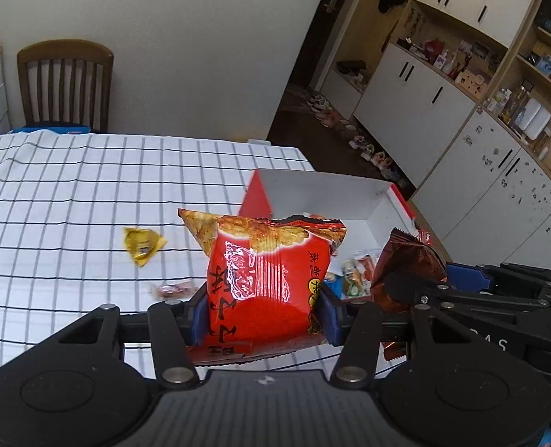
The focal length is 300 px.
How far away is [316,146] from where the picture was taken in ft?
7.251

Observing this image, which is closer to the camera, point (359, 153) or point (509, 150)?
point (509, 150)

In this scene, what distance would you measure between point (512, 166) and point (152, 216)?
1.767 meters

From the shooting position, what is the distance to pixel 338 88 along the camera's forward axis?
8.486ft

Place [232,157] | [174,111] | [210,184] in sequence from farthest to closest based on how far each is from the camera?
1. [174,111]
2. [232,157]
3. [210,184]

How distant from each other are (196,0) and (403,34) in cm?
187.2

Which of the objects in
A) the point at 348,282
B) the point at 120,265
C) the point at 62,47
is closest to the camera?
the point at 120,265

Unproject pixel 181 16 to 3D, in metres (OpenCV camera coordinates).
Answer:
(-0.333, -0.745, 0.832)

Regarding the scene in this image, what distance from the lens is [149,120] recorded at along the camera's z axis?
3.679ft

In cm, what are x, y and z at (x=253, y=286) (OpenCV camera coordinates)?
(-0.9, 2.5, 11.4)

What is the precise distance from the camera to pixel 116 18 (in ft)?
2.415

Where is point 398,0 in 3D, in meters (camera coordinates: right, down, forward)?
(1.180, -2.078, 1.998)

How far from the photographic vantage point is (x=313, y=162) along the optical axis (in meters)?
2.048

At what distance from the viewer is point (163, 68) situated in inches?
38.17

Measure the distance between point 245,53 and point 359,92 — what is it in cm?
163.3

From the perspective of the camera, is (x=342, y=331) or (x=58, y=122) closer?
(x=342, y=331)

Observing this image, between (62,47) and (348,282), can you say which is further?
(62,47)

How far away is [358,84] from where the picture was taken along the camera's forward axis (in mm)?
2381

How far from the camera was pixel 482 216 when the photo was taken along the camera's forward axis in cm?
145.0

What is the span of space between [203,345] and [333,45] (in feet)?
10.003

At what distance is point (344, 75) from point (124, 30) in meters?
2.224

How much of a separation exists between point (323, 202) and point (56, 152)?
0.495 m

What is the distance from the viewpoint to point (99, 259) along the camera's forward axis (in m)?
0.337
